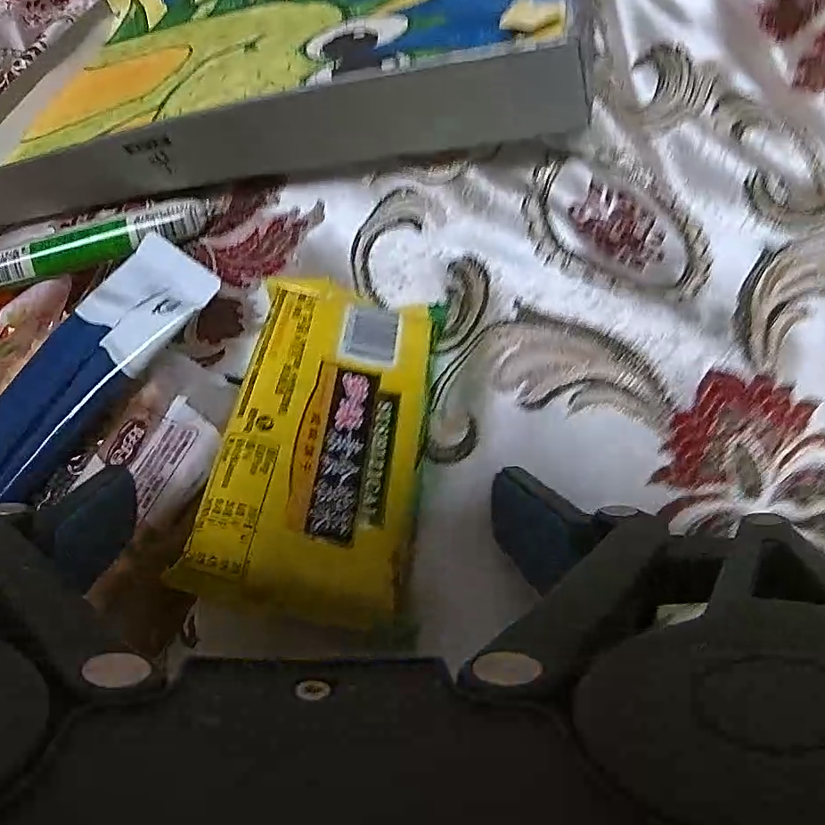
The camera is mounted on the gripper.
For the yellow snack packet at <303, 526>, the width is 5.0 centimeters.
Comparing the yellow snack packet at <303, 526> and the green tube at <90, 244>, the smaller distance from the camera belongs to the yellow snack packet.
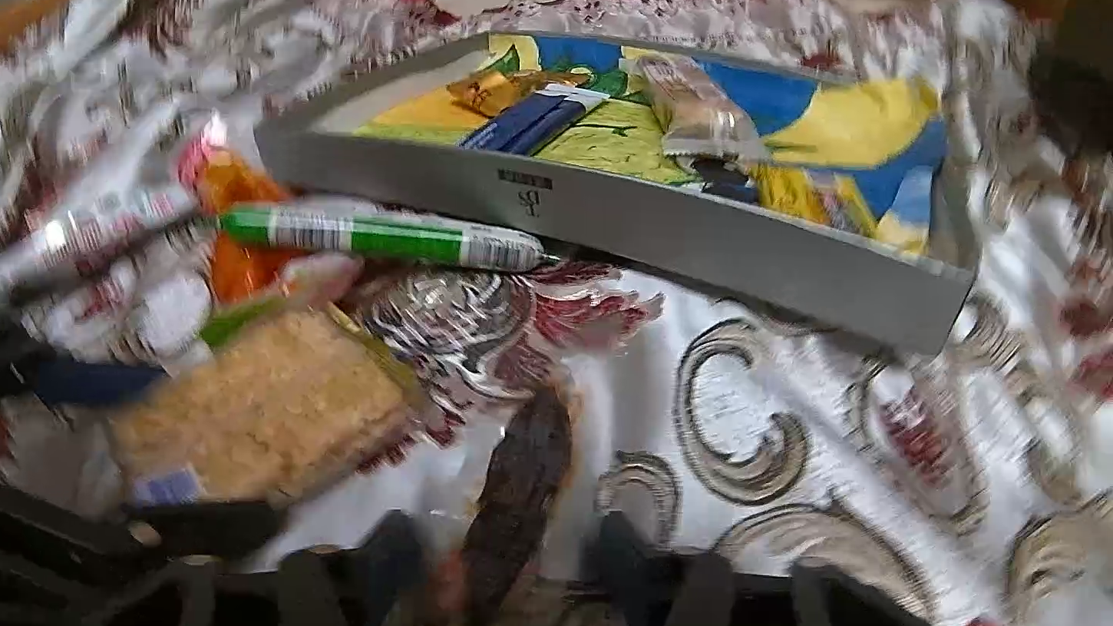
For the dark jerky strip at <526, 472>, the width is 2.0 centimeters.
